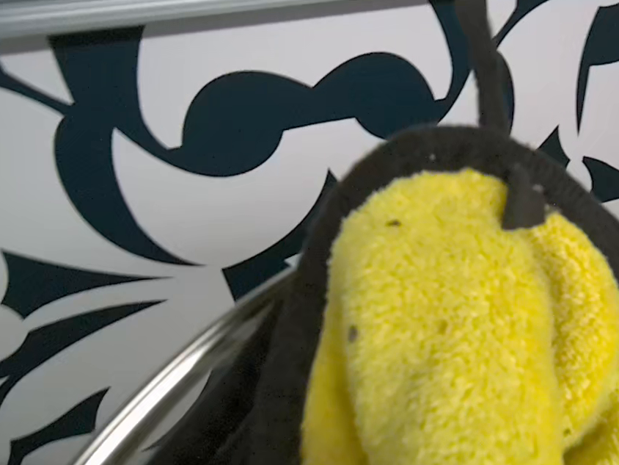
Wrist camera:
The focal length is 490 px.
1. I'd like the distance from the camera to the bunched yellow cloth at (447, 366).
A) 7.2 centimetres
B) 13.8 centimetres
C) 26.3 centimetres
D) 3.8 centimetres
A
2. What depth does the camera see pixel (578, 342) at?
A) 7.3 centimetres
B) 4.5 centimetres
A
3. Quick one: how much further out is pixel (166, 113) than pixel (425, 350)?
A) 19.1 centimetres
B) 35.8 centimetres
B
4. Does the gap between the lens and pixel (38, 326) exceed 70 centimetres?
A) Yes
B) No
B
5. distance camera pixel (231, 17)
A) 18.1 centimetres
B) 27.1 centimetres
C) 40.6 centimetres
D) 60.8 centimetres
C
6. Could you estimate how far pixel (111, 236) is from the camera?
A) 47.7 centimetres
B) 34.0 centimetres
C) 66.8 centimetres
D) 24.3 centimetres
A
